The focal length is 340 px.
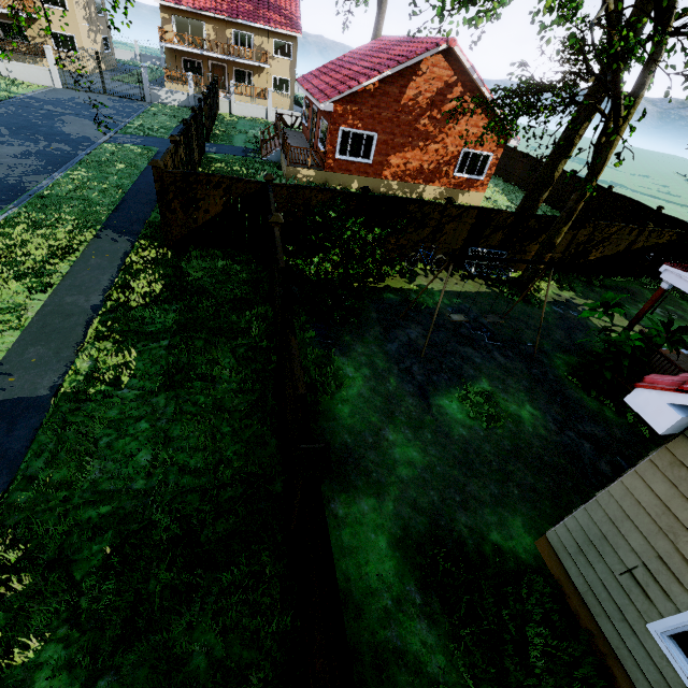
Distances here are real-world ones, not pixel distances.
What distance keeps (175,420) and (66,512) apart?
192 centimetres

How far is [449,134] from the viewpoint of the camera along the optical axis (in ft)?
60.2

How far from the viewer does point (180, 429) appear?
6.18 metres

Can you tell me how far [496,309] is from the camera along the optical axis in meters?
11.6

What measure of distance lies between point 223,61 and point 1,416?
43139mm

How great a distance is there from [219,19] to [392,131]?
1180 inches

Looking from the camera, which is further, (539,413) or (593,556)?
(539,413)

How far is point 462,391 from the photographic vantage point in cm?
815

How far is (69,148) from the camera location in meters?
16.9

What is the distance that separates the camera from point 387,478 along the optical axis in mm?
6020

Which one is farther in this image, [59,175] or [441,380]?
[59,175]

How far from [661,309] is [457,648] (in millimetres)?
16003

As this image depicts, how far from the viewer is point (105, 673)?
3785 mm

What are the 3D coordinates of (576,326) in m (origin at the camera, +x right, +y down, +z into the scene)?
(7.92, -0.60, 11.71)

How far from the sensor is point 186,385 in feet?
22.8

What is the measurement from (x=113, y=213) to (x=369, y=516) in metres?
13.2

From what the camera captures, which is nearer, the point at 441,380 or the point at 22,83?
the point at 441,380

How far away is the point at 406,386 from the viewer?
7930 mm

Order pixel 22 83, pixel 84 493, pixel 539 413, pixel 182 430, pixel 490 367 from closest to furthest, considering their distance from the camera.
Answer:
pixel 84 493, pixel 182 430, pixel 539 413, pixel 490 367, pixel 22 83

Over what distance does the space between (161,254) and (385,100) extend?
13314 mm

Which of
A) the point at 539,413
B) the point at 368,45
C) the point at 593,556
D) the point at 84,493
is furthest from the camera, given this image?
the point at 368,45

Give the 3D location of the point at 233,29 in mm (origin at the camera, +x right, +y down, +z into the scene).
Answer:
(-10971, -31307, 34250)

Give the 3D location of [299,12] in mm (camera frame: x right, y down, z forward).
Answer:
(-4653, -34586, 35875)
